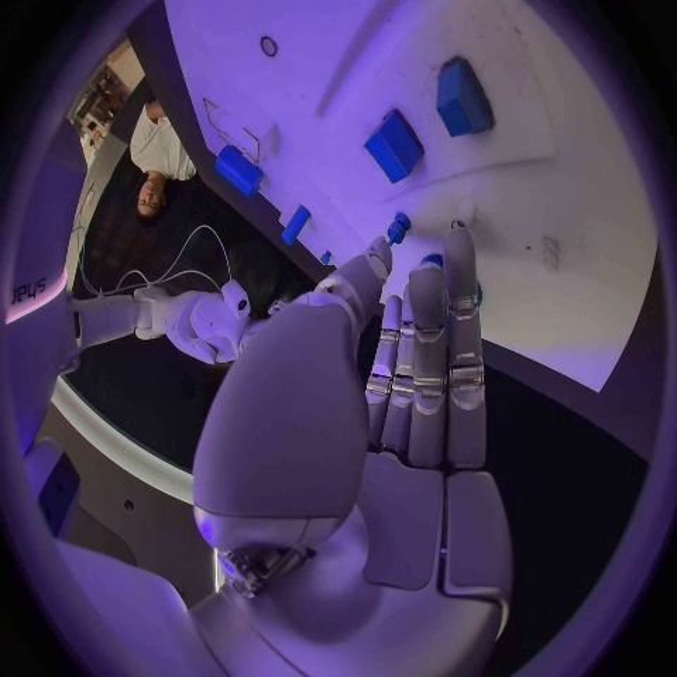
Of the surface at 432,233 and the surface at 210,302, the one farther from the camera is the surface at 210,302.
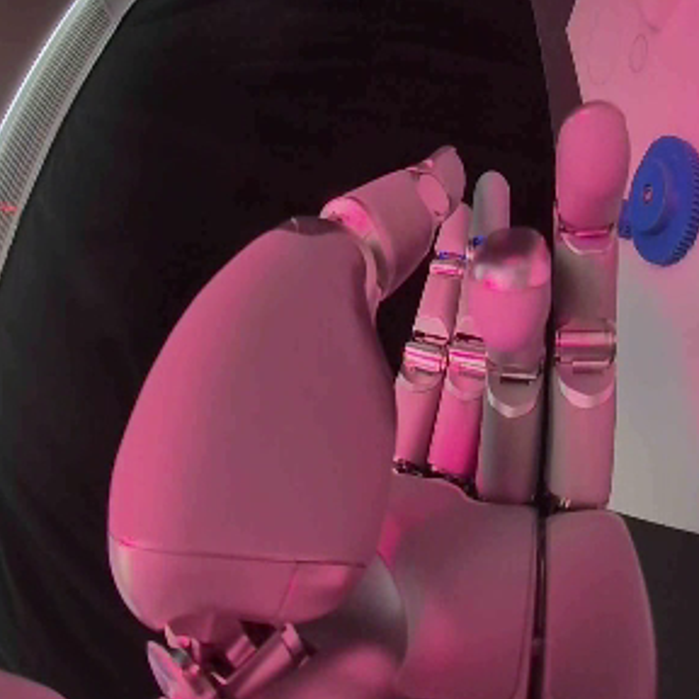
Of the surface at 108,124 and the surface at 282,93, the one farther from the camera is the surface at 108,124.
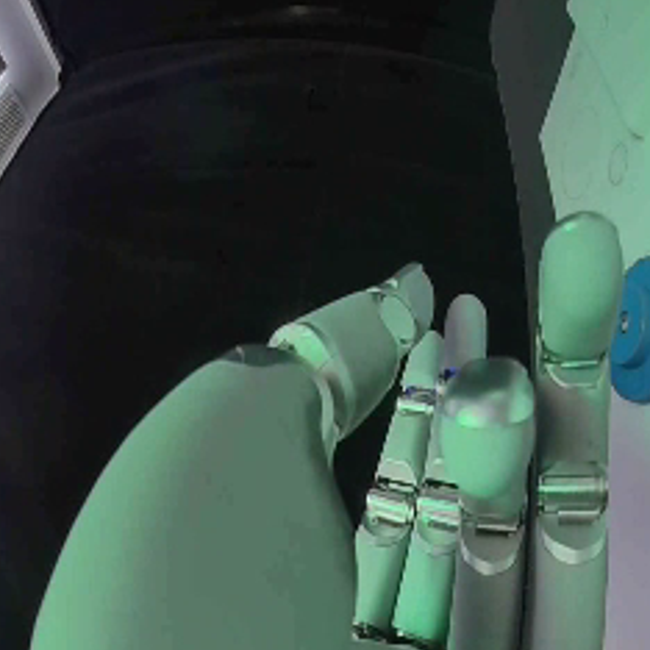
Of the surface at 95,459 and the surface at 134,279, the one farther from the camera is the surface at 134,279.
